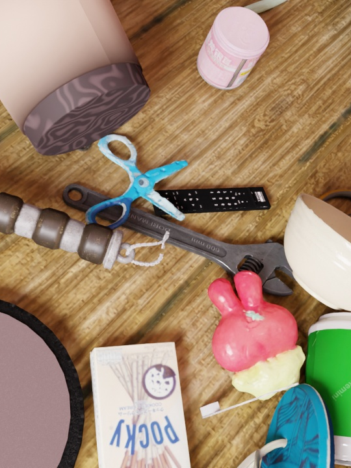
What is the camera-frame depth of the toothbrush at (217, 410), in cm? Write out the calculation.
Edge pixels: (200, 412), (296, 382)
Actual size parallel to the image plane ~ 8.7 cm
Size in pixels = sqrt((296 - 200)**2 + (412 - 382)**2) = 101 px
Focal length ~ 600 px
Distance from the camera = focal length * actual size / size in pixels = 600 * 8.7 / 101 = 51.7 cm
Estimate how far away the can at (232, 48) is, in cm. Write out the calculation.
Edge pixels: (253, 10), (215, 87)
Actual size parallel to the image plane ~ 10.2 cm
Size in pixels = sqrt((253 - 215)**2 + (87 - 10)**2) = 86 px
Distance from the camera = focal length * actual size / size in pixels = 600 * 10.2 / 86 = 71.2 cm
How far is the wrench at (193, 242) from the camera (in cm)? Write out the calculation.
Edge pixels: (63, 189), (290, 289)
Actual size parallel to the image plane ~ 26.7 cm
Size in pixels = sqrt((290 - 63)**2 + (289 - 189)**2) = 248 px
Distance from the camera = focal length * actual size / size in pixels = 600 * 26.7 / 248 = 64.6 cm
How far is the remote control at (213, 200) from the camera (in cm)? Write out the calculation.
Edge pixels: (168, 200), (267, 197)
Actual size parallel to the image plane ~ 11.0 cm
Size in pixels = sqrt((267 - 168)**2 + (200 - 197)**2) = 99 px
Distance from the camera = focal length * actual size / size in pixels = 600 * 11.0 / 99 = 66.7 cm
